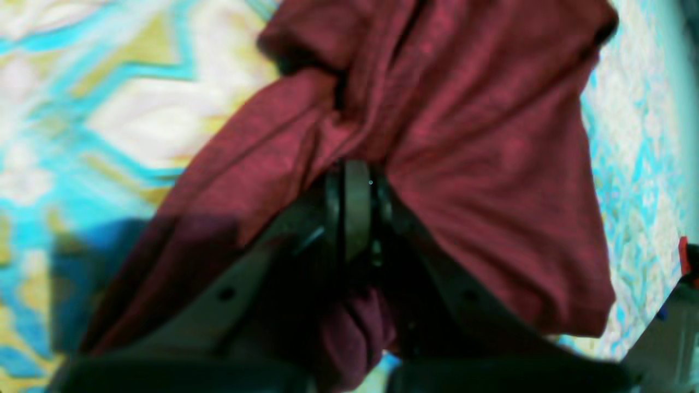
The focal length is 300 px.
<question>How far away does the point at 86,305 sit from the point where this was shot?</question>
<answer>8.3 centimeters</answer>
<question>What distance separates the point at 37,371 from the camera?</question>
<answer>7.7 centimeters</answer>
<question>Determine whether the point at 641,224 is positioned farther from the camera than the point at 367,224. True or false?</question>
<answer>True</answer>
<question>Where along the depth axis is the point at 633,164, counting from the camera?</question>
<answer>27.0 centimeters</answer>
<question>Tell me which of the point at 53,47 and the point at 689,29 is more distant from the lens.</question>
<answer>The point at 689,29</answer>
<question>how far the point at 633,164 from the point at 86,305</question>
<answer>38.7 centimeters</answer>
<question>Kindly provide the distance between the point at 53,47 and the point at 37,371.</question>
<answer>8.7 centimeters</answer>
